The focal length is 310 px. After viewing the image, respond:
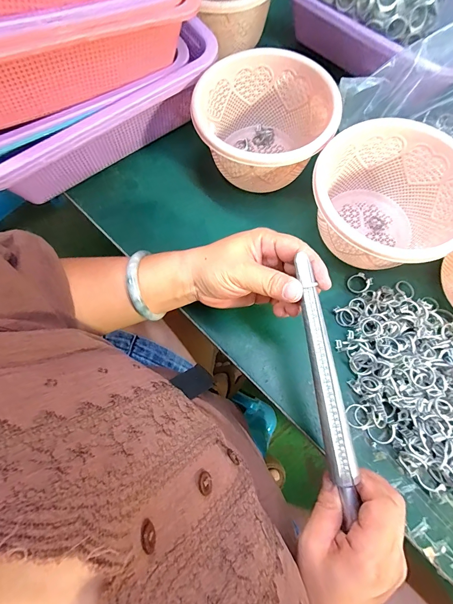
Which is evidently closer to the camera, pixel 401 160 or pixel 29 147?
pixel 29 147

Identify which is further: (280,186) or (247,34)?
(247,34)

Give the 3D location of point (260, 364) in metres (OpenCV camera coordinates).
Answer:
(0.036, 0.065, 0.323)

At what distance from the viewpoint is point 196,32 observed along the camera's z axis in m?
0.337

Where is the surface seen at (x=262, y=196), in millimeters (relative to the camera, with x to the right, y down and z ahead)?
(45, -130, 379)

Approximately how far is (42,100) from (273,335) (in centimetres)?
31.8

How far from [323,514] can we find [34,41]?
0.427 metres

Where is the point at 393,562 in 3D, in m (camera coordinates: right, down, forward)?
(0.113, 0.176, 0.209)

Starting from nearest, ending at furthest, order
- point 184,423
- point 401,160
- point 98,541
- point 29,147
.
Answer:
point 98,541, point 184,423, point 29,147, point 401,160

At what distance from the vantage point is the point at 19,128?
11.70 inches

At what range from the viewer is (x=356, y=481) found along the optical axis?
0.239 meters

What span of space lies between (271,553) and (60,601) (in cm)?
11.8

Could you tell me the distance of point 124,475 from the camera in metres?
0.150

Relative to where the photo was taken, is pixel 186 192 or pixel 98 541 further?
pixel 186 192

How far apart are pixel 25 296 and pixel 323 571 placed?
0.292 metres

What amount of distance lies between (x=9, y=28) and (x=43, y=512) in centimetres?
30.9

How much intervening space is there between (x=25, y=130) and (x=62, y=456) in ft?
1.007

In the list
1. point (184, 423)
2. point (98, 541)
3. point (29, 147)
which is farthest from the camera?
point (29, 147)

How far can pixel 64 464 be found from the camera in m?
0.140

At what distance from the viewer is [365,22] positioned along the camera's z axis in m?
0.367

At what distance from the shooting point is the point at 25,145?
30.1cm

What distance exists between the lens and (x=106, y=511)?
0.135 m

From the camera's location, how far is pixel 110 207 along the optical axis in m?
0.382
